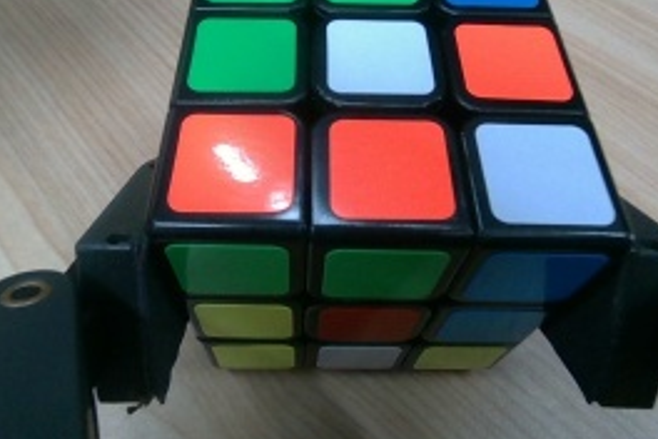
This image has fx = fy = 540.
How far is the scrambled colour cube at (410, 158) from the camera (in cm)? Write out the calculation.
Physical size: about 5.1 cm
Edges: (164, 154), (605, 162)
Size in the image = sqrt((605 - 164)^2 + (162 - 154)^2) = 441 px
Distance from the camera = focal length * physical size / size in the image = 540 * 5.1 / 441 = 6.2 cm
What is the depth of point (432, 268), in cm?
6.2
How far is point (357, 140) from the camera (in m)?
0.062
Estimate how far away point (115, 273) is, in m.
0.060
